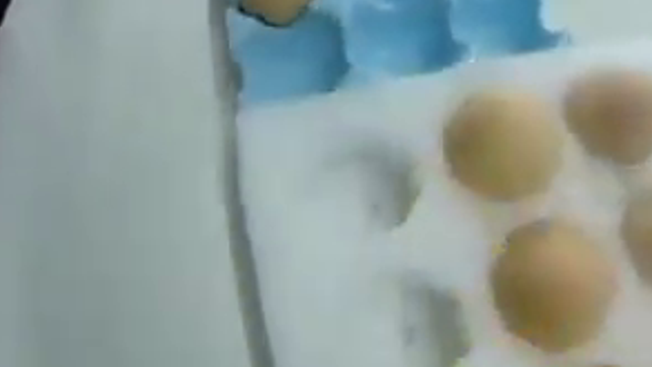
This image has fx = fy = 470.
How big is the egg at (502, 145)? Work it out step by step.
Actual span ~ 4.3 cm
Endpoints: (443, 145), (564, 145)
Apparent span = 564 - 443 = 121 px
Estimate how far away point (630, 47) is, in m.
0.186
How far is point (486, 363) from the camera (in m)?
0.130
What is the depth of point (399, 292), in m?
0.141
